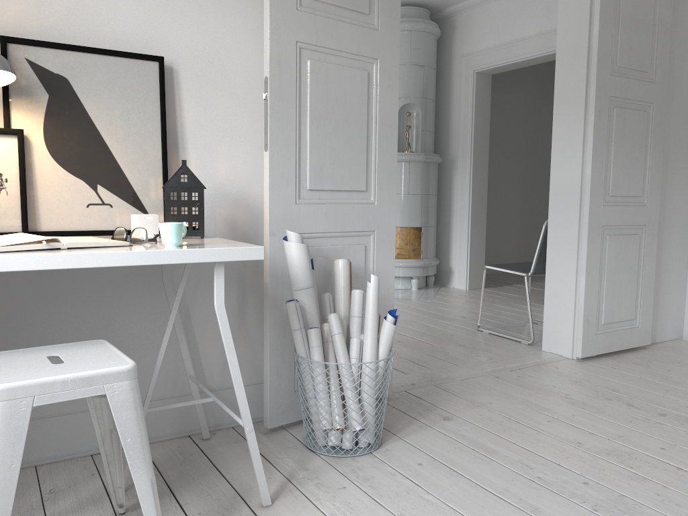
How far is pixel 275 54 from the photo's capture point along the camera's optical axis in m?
2.16

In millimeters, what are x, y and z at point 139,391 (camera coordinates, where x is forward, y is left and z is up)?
(1373, 471, -312)

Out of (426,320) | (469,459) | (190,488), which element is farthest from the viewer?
(426,320)

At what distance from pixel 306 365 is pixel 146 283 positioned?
0.65 metres

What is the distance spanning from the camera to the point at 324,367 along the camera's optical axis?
7.03ft

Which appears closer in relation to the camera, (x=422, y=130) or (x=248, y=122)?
(x=248, y=122)

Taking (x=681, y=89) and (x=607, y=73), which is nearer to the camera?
(x=607, y=73)

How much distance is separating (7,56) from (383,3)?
143 centimetres

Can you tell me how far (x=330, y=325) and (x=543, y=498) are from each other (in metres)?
0.91

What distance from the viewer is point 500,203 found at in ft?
23.7

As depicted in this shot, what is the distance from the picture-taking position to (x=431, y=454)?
7.01ft

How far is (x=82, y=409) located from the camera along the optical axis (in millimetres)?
2081

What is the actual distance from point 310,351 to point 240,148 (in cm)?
82

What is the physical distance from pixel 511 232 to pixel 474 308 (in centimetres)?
265

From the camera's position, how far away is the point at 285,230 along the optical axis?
2257mm

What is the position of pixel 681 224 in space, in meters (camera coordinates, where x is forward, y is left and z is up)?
(3.89, -2.20, 0.21)

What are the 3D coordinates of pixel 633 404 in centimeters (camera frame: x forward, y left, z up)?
(271, -132, -67)

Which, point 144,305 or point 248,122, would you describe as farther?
point 248,122

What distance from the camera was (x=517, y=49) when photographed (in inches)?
208

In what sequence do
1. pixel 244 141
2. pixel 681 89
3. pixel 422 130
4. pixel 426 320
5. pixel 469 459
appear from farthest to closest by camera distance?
pixel 422 130, pixel 426 320, pixel 681 89, pixel 244 141, pixel 469 459

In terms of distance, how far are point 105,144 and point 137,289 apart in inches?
20.5

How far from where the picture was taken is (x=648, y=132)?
3.51 metres

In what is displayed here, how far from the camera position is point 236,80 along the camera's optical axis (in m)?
2.26
